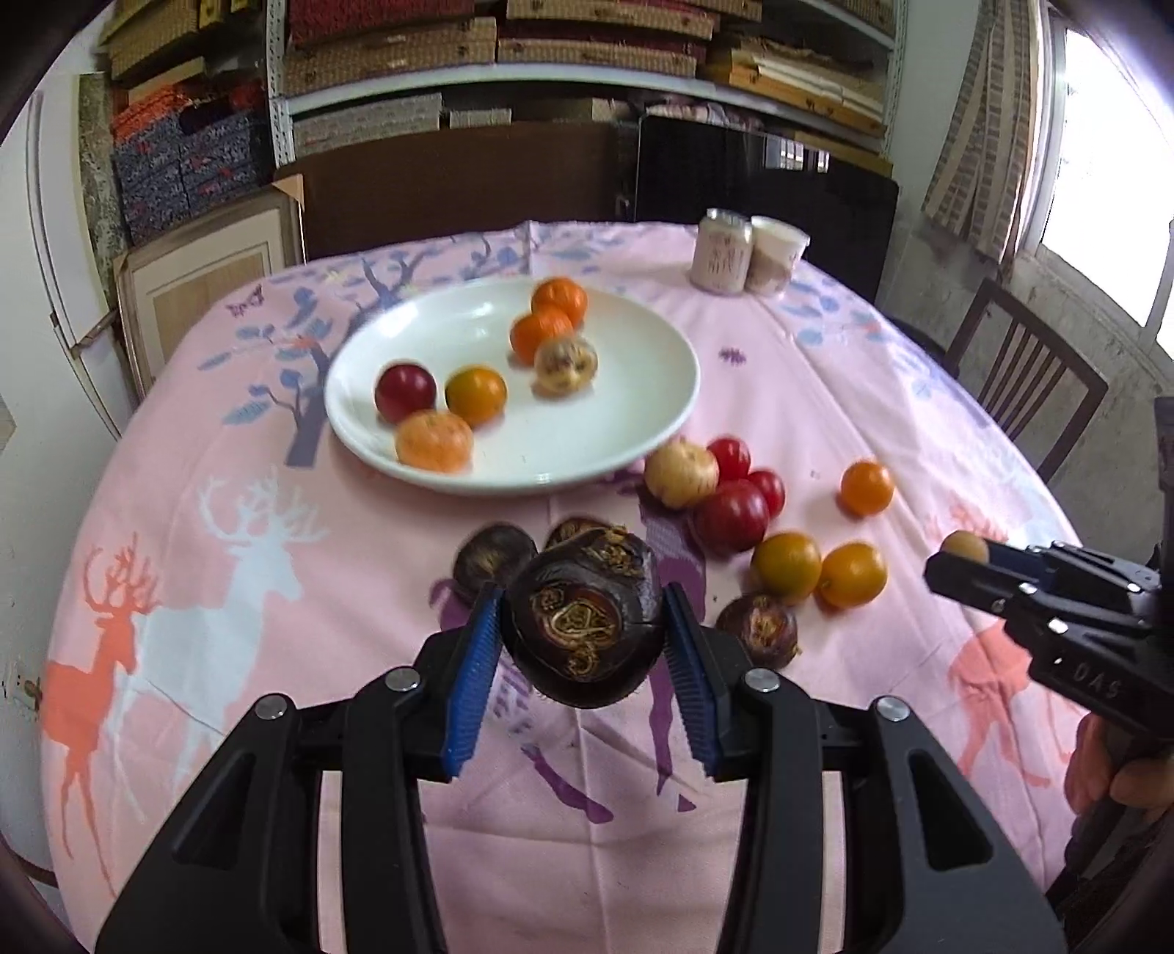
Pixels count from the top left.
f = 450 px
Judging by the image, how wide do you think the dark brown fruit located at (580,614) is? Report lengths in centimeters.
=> 4.0 cm
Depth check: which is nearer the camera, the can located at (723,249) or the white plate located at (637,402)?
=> The white plate
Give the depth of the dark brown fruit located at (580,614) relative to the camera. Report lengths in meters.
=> 0.105 m
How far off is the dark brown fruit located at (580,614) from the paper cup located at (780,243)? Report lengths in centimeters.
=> 48.5 cm
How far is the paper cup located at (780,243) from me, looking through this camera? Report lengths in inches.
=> 16.4 in
